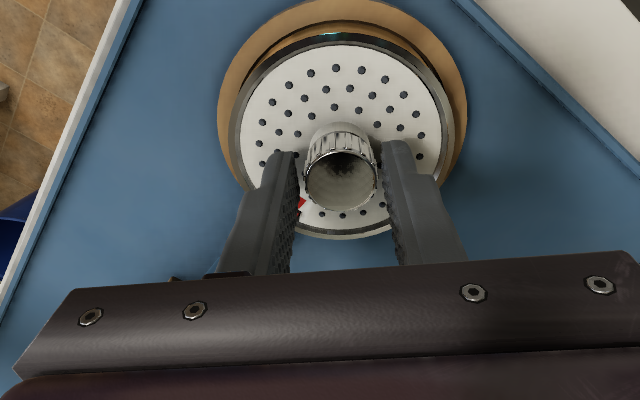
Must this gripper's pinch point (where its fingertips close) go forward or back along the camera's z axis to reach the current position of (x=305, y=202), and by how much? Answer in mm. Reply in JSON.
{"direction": "forward", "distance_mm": 30}

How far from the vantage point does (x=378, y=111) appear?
0.17 meters

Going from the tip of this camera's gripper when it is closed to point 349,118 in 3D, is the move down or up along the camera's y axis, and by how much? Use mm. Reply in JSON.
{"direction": "up", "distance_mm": 21}

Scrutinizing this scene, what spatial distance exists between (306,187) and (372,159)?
0.091ft

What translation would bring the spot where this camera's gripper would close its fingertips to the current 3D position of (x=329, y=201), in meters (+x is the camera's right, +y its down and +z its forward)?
(-0.004, 0.014, -0.004)

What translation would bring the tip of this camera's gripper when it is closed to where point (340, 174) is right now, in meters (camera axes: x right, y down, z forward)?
(0.000, 0.004, -0.011)

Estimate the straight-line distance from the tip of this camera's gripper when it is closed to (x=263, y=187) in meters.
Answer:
0.04

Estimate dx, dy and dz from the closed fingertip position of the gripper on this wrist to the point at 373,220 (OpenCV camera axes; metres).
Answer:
(0.019, 0.024, 0.034)

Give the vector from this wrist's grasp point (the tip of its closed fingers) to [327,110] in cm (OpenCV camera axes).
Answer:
(-0.5, -2.4, 0.4)

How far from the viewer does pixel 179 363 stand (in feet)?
0.21

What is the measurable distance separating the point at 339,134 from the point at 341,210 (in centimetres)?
3.1

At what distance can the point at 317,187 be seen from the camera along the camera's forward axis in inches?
6.12

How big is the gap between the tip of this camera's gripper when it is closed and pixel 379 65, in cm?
4.3

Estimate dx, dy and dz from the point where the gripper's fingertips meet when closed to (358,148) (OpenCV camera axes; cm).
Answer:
(0.7, -0.6, -1.2)

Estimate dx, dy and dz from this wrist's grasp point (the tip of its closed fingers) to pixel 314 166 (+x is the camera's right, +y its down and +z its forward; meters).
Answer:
(-0.010, 0.001, -0.013)

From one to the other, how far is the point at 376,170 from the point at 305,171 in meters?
0.03

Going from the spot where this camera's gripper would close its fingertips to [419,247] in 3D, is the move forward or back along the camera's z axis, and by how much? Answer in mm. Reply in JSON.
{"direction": "back", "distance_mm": 63}

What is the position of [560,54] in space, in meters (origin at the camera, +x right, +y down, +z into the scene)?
(0.116, -0.070, 0.190)

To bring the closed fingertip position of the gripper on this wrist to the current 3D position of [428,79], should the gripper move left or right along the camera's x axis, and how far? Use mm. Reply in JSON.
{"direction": "right", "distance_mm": 35}

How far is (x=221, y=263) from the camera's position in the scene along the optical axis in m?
0.10
